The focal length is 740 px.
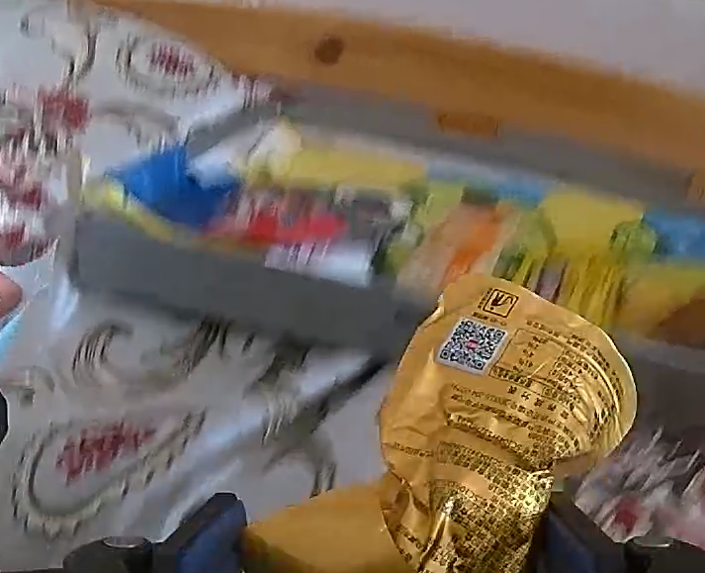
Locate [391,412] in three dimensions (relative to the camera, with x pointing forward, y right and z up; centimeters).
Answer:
(15.1, 0.8, -2.6)

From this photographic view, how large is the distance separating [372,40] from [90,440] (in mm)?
371

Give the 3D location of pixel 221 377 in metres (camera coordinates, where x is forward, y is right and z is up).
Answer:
(0.310, -0.056, -0.038)

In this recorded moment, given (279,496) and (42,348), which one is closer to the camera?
(279,496)

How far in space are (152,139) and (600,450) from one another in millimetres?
340

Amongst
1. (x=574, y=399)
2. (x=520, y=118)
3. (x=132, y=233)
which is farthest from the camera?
(x=520, y=118)

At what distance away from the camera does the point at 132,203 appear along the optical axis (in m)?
0.351

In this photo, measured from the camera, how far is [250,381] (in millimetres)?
303

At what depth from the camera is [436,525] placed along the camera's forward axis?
122 millimetres

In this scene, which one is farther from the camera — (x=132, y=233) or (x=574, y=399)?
(x=132, y=233)

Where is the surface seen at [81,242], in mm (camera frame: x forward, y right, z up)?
(331, -127, 21)

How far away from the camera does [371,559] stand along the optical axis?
117 mm

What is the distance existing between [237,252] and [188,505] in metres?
0.113

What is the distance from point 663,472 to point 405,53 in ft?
1.196

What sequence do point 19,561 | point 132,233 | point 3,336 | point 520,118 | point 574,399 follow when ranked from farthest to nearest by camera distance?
point 520,118, point 132,233, point 19,561, point 3,336, point 574,399

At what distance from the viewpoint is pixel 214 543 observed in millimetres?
115

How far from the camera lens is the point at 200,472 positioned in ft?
0.782

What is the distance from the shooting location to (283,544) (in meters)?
0.123

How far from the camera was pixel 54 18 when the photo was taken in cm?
43.4

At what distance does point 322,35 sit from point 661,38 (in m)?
0.266

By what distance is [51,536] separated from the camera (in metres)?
0.217

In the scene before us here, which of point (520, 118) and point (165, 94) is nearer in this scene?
point (165, 94)
